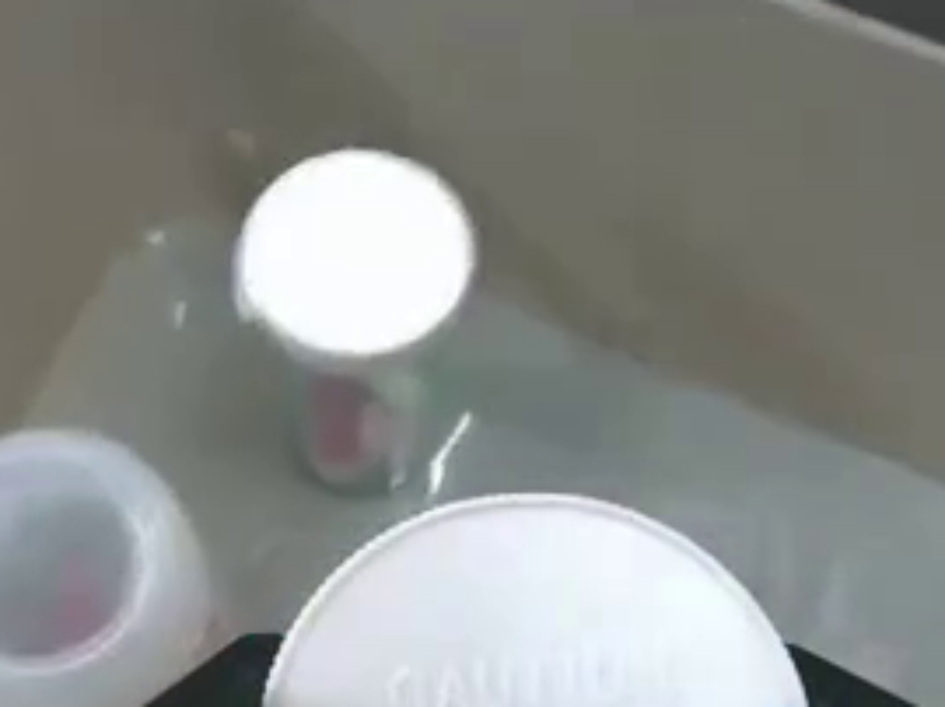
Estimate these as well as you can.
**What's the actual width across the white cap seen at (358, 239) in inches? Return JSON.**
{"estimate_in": 1.1}

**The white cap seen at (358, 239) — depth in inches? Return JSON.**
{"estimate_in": 5.2}

